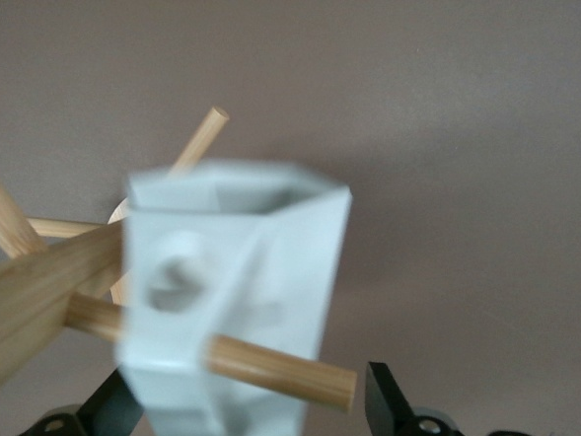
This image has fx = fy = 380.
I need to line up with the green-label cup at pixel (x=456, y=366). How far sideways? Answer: I'd need a view that shows the green-label cup, and this one doesn't.
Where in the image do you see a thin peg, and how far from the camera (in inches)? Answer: (x=256, y=360), 3.6 inches
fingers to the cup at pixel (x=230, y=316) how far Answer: Roughly 2.7 inches.
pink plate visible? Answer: Nope.
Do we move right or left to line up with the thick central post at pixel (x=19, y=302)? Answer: Going by the photo, left.
